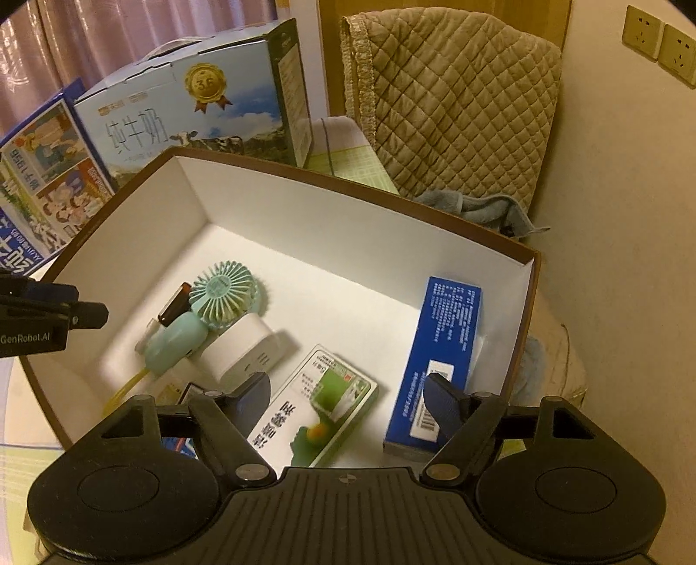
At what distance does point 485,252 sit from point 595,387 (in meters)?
0.616

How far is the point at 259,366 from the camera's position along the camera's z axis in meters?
0.248

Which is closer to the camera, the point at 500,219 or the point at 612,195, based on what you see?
the point at 612,195

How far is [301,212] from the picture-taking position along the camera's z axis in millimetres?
260

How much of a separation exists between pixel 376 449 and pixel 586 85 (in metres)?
0.674

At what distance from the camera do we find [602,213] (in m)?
0.487

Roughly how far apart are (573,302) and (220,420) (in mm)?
749

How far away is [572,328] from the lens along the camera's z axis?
1.992ft

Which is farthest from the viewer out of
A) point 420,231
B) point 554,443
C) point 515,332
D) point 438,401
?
point 420,231

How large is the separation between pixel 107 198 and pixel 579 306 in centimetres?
90.1

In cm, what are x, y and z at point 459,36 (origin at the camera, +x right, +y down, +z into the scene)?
(16.9, -39.7, 34.8)

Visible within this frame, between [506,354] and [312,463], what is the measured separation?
139 mm

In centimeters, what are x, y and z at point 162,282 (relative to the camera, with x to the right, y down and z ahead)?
(-20.6, -2.1, 32.3)

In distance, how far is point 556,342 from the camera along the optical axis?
0.593 meters

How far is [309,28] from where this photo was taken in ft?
1.174

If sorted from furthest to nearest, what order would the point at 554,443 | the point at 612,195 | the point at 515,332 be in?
the point at 612,195 > the point at 515,332 > the point at 554,443

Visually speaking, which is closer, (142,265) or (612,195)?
(142,265)

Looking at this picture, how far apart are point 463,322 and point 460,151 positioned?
43.7 cm

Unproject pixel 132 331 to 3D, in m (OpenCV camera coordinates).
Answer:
(-0.227, 0.033, 0.292)

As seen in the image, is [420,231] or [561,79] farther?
[561,79]

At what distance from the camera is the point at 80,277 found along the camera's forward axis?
0.757ft

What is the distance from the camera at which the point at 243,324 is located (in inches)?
9.35

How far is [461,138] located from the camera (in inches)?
19.55
